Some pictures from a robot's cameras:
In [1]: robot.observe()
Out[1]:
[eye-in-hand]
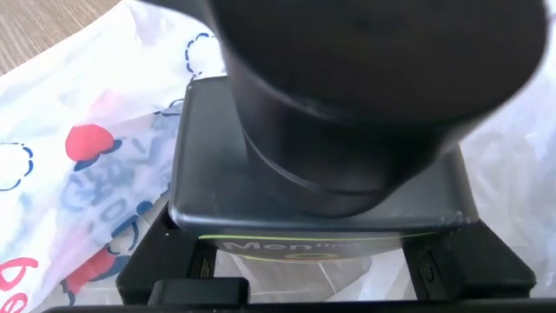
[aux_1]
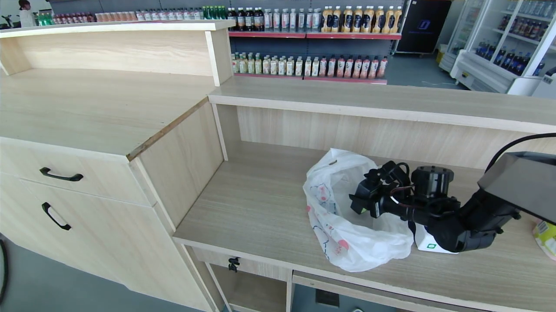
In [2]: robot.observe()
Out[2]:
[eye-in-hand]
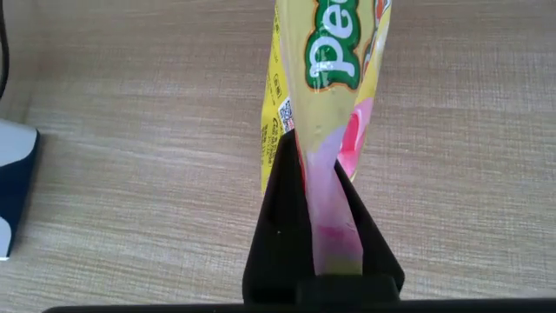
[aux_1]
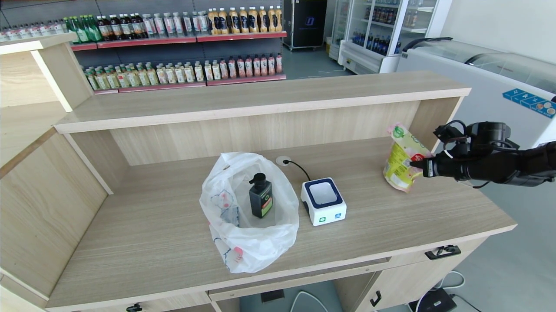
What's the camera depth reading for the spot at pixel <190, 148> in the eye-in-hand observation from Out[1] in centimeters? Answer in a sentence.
The spot at pixel <190, 148> in the eye-in-hand observation from Out[1] appears at a camera distance of 7.5 centimeters.

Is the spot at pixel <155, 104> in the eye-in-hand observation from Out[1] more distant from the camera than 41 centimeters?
No.

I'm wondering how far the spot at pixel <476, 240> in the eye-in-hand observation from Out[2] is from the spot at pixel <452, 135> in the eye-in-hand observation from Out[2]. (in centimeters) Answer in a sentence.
A straight line from the spot at pixel <452, 135> in the eye-in-hand observation from Out[2] to the spot at pixel <476, 240> in the eye-in-hand observation from Out[2] would be 7.6 centimeters long.

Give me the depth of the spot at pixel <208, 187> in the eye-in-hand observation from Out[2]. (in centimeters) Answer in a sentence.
Seen from the camera, the spot at pixel <208, 187> in the eye-in-hand observation from Out[2] lies at a depth of 22.3 centimeters.

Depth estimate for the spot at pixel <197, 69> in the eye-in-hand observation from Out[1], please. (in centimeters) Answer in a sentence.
The estimated depth of the spot at pixel <197, 69> in the eye-in-hand observation from Out[1] from the camera is 19.8 centimeters.

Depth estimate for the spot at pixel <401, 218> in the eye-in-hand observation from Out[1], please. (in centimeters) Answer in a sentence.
As far as I can tell, the spot at pixel <401, 218> in the eye-in-hand observation from Out[1] is 7.0 centimeters from the camera.

